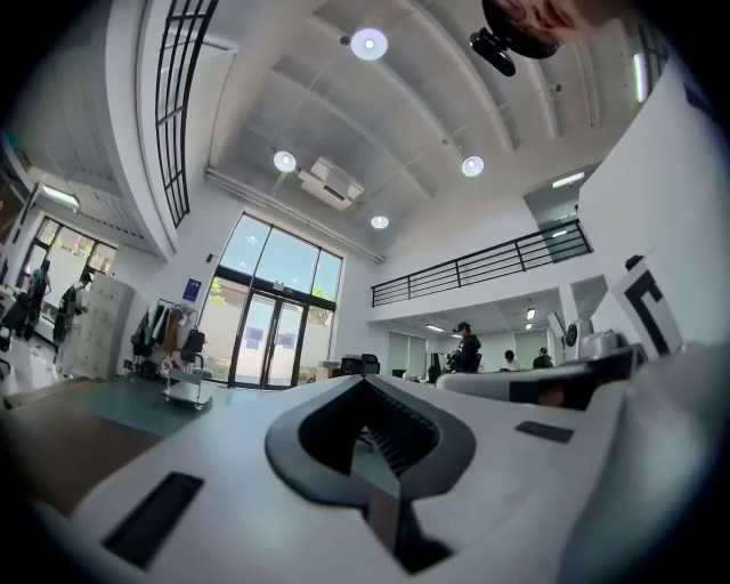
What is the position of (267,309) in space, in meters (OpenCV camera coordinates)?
(-2.472, 0.512, 4.067)

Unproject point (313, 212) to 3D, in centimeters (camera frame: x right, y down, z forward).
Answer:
(-158.0, -241.2, 498.8)

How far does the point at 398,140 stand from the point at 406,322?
18.448 feet

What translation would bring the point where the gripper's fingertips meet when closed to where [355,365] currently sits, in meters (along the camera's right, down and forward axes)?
(-0.109, 0.852, 1.837)

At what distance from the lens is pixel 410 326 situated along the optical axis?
6979 millimetres

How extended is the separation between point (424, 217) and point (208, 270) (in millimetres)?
6238

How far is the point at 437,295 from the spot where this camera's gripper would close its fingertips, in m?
4.621

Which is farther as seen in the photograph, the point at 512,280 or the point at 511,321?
the point at 511,321

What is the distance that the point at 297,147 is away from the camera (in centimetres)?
362.4

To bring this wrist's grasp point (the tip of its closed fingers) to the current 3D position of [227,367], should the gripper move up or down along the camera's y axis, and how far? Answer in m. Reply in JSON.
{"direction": "down", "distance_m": 1.715}

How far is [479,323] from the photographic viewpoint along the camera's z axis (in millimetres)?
5215

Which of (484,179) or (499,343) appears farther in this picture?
(499,343)

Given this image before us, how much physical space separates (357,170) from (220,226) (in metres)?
3.948

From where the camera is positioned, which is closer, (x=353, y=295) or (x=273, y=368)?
(x=273, y=368)

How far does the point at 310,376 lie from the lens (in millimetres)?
4387

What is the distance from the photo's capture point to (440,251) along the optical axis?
4.586 metres

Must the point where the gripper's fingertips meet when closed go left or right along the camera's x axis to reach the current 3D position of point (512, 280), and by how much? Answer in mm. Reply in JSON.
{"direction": "right", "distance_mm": 3216}

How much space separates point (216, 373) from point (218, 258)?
2603 mm

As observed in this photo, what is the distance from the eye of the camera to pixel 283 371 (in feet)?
13.013

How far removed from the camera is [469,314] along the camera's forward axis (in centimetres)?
440.7

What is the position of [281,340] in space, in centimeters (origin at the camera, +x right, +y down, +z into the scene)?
(-214.6, 132.2, 412.5)

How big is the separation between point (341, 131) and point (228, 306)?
5.071 meters

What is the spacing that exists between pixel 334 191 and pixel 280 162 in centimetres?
145.1

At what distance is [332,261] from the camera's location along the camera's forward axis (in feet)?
18.922

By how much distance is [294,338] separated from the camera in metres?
4.389
